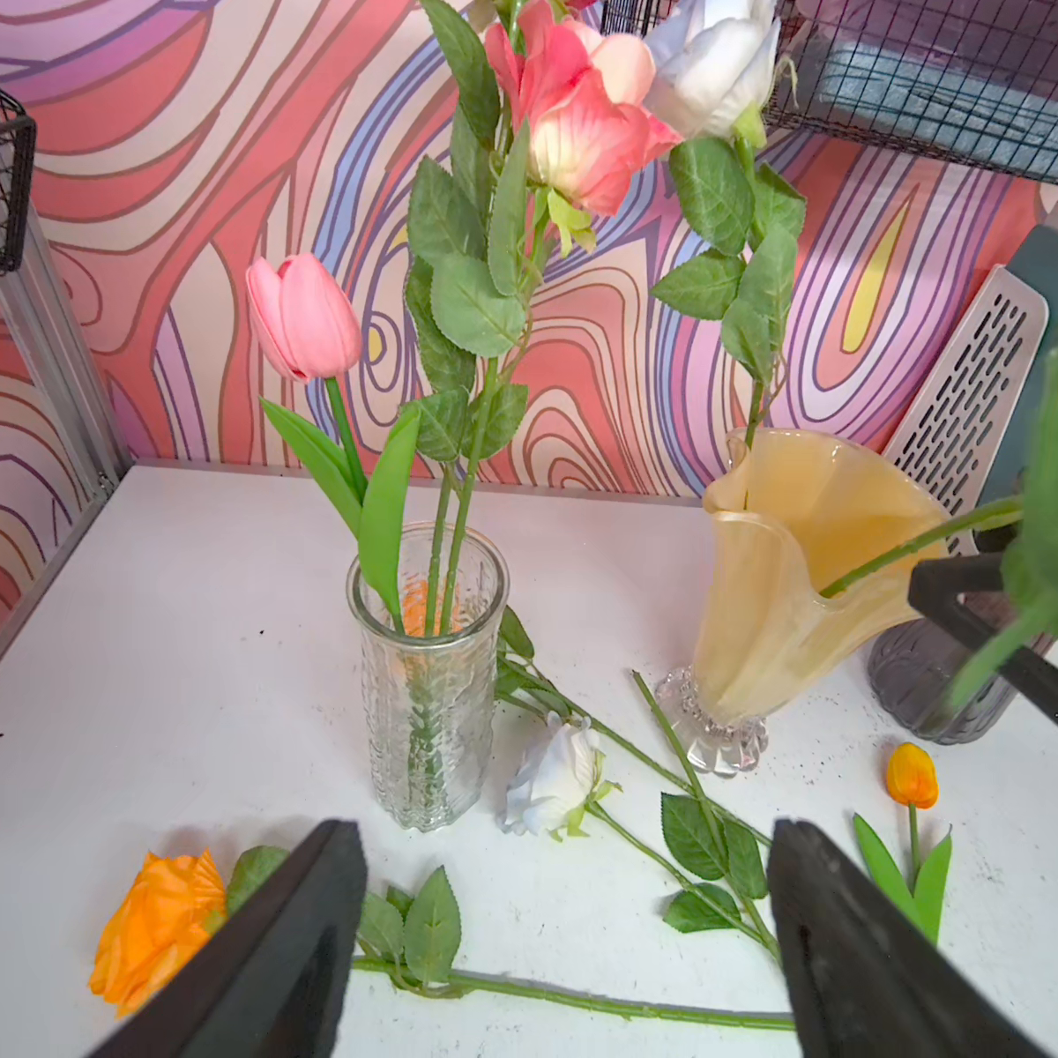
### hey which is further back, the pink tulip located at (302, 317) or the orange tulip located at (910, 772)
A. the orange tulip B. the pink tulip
A

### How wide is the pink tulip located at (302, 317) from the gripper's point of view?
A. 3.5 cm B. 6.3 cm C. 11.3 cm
A

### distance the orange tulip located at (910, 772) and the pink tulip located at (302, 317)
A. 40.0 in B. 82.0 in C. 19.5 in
C

